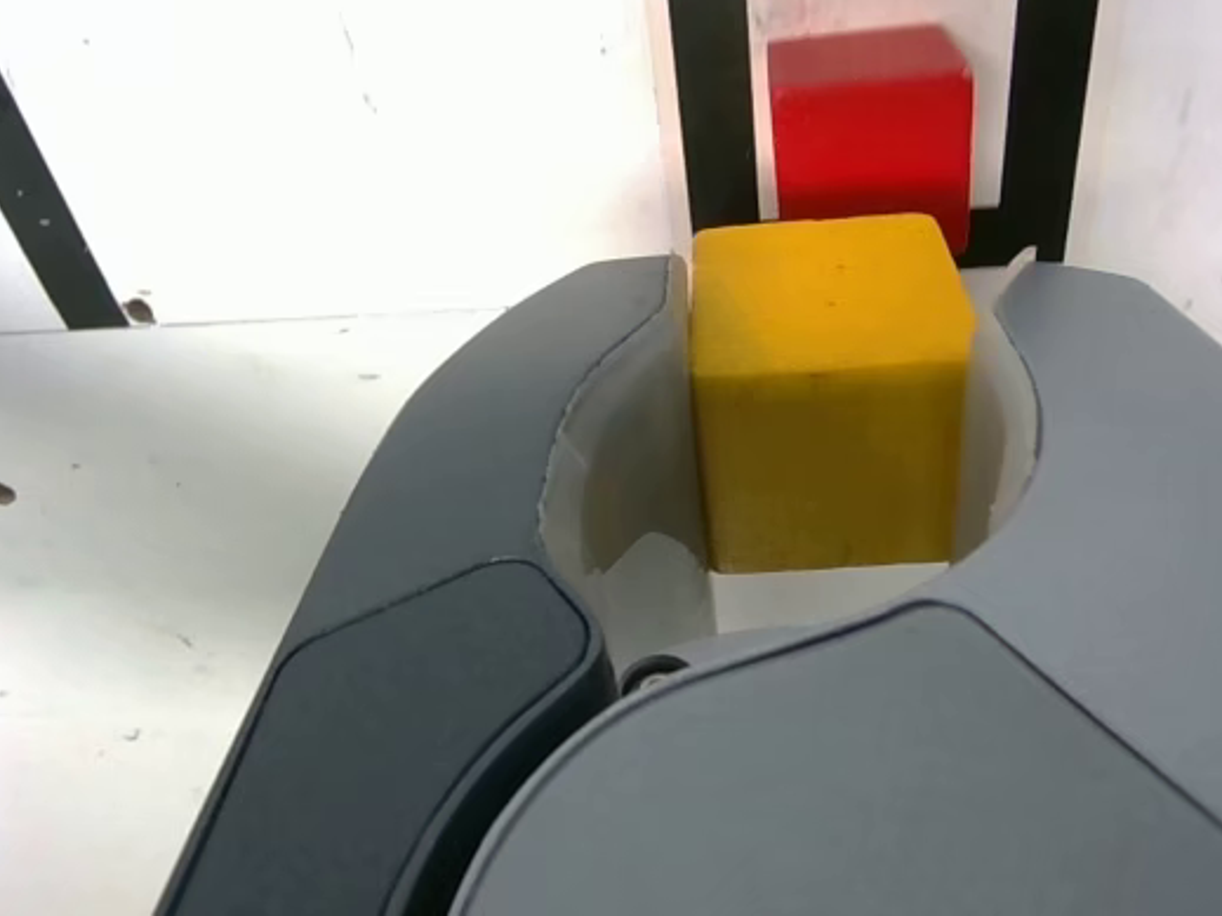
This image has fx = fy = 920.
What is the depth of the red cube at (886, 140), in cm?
19.2
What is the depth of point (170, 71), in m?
0.228
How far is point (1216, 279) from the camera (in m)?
0.243
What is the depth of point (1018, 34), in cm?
21.2
